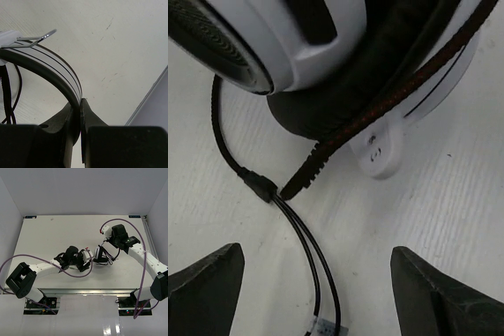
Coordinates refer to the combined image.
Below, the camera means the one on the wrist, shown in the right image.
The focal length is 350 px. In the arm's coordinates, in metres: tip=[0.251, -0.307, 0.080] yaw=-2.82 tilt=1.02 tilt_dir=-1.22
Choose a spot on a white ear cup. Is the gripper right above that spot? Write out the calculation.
White ear cup: pixel (281, 35)
Going straight down, the gripper lands at: (325, 256)
Error right in the picture ≈ -0.003 m
Error up in the picture ≈ 0.053 m
Picture right, in the arm's axes = (cos(yaw), sin(yaw)) = (cos(-2.82), sin(-2.82)) = (-0.949, -0.316)
Picture up, in the arm's axes = (-sin(yaw), cos(yaw)) = (0.316, -0.949)
Move = error right × picture right + error up × picture up = -0.003 × (-0.949, -0.316) + 0.053 × (0.316, -0.949) = (0.020, -0.049) m
Goal = tip + move = (0.251, -0.307) + (0.020, -0.049) = (0.271, -0.356) m
Distance to move = √(0.020² + (-0.049)²) = 0.053 m
Lined up (within 0.02 m)? 0.053 ≥ 0.02, so no
